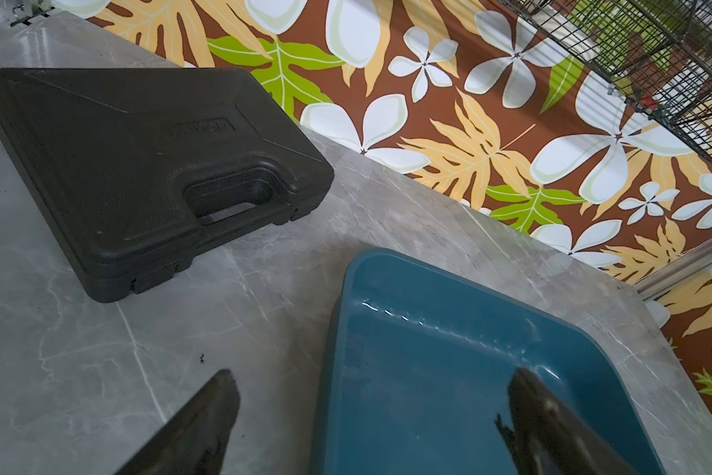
Q: Estimate how far from the lens the large black moulded case @ (142, 153) is.
A: Around 26.7 cm.
Q: How big is the sideways gap from the hand to the large black moulded case @ (142, 153), and which way?
A: Left: 18.2 cm.
